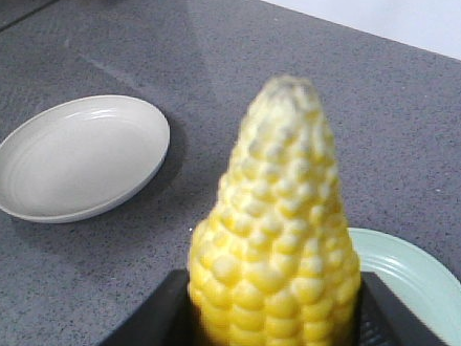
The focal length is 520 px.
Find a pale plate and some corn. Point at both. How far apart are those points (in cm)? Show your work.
Pale plate: at (90, 151), depth ≈ 60.8 cm
Corn: at (273, 263), depth ≈ 9.8 cm
Gap in the image plane ≈ 22.1 cm
Depth gap = 60.8 − 9.8 = 51.0 cm
Total distance = √(gap in the image plane² + depth gap²) = √(22.1² + 51.0²) = 55.6 cm
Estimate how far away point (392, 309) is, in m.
0.097
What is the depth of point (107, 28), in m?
0.824
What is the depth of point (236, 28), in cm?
78.1
